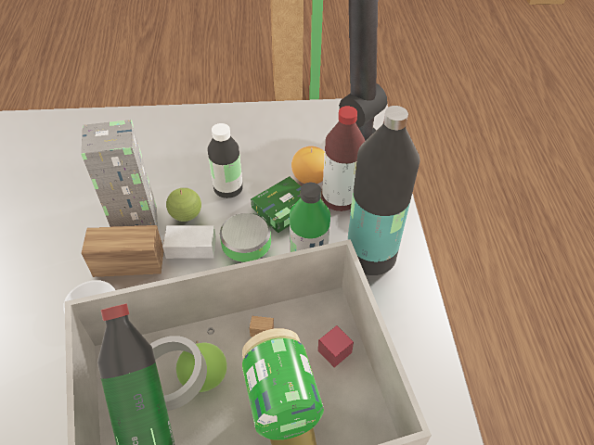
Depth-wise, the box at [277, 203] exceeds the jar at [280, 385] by 358 mm.
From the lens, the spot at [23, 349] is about 859 mm away.
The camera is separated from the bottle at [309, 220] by 830 mm.
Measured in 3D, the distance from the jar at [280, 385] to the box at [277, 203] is 420 mm.
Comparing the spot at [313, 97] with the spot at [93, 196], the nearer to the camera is the spot at [93, 196].
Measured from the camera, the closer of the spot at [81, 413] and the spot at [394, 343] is the spot at [81, 413].
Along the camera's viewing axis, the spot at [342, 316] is 888 mm out.
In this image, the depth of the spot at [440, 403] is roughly 801 mm.
